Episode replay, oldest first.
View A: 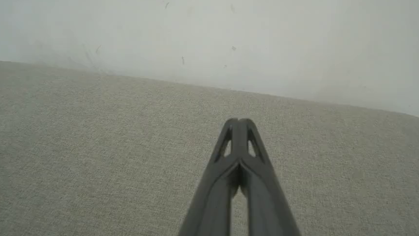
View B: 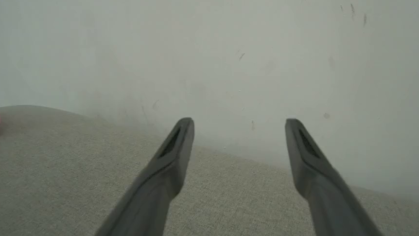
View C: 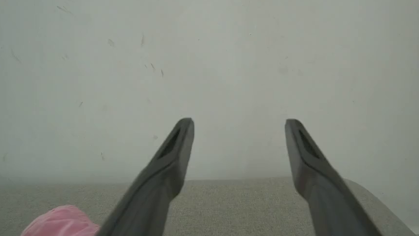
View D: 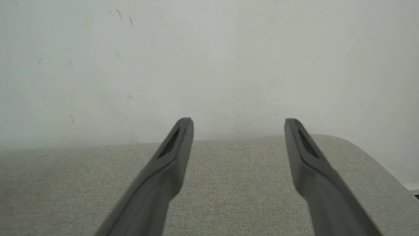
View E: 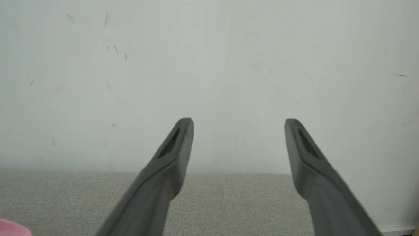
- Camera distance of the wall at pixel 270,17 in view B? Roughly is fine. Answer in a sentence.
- The range from the camera to the wall at pixel 270,17 in view B is 0.35 m.
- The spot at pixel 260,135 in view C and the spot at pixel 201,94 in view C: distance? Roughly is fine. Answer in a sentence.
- The distance from the spot at pixel 260,135 in view C to the spot at pixel 201,94 in view C is 0.18 m.
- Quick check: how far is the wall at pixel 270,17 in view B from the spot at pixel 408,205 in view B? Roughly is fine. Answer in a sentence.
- The direct distance between the wall at pixel 270,17 in view B and the spot at pixel 408,205 in view B works out to 0.31 m.
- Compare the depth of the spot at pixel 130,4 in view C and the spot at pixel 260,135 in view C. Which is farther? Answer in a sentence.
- For the spot at pixel 130,4 in view C versus the spot at pixel 260,135 in view C, the deeper object is the spot at pixel 260,135 in view C.
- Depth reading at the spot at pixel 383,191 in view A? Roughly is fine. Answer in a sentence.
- The photo places the spot at pixel 383,191 in view A at a depth of 0.28 m.
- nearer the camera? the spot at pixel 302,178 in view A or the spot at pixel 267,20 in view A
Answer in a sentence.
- Between the spot at pixel 267,20 in view A and the spot at pixel 302,178 in view A, the nearer to the camera turns out to be the spot at pixel 302,178 in view A.
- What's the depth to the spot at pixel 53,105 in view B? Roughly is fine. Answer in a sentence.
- The camera is separated from the spot at pixel 53,105 in view B by 0.76 m.
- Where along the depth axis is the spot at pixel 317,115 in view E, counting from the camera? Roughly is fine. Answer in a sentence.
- The spot at pixel 317,115 in view E appears at a camera distance of 0.58 m.
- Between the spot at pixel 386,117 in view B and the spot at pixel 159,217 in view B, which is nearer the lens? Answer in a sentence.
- Depth-wise, of the spot at pixel 159,217 in view B and the spot at pixel 386,117 in view B, the nearer is the spot at pixel 159,217 in view B.
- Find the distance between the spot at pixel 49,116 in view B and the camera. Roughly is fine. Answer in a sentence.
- The estimated depth of the spot at pixel 49,116 in view B from the camera is 0.48 m.
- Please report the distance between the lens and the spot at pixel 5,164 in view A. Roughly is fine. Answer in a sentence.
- From where the picture was taken, the spot at pixel 5,164 in view A is about 0.31 m away.
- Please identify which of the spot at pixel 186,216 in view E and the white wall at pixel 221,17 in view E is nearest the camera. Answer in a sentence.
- Checking the spot at pixel 186,216 in view E against the white wall at pixel 221,17 in view E, the one with less depth is the spot at pixel 186,216 in view E.
